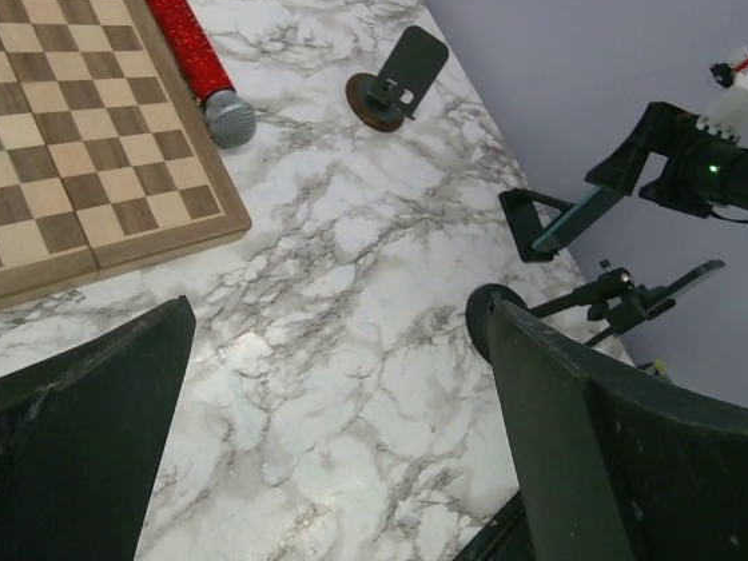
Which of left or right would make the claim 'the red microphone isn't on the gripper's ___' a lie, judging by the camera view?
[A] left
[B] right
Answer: [A]
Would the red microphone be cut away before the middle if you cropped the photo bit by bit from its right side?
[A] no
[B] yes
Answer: [A]
